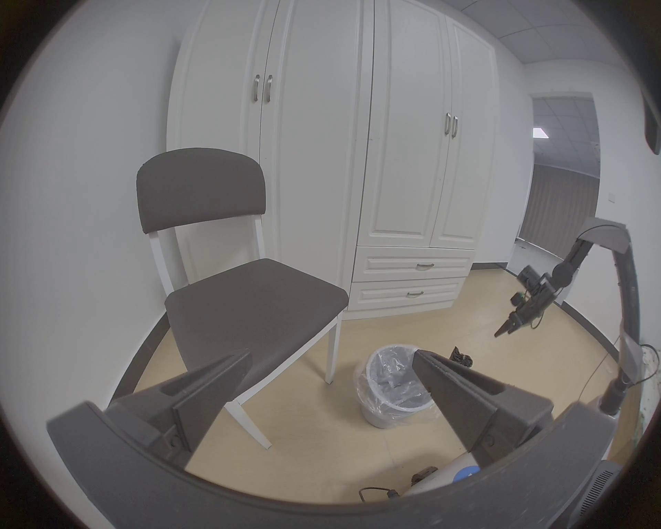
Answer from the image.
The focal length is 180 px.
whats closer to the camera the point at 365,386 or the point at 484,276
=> The point at 365,386
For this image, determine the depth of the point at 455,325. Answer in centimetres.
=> 94.6 centimetres
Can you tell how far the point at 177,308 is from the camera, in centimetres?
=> 33.6 centimetres
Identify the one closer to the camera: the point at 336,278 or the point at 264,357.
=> The point at 264,357
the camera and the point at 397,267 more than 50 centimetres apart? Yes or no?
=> Yes
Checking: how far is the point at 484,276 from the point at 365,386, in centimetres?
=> 206.6 centimetres
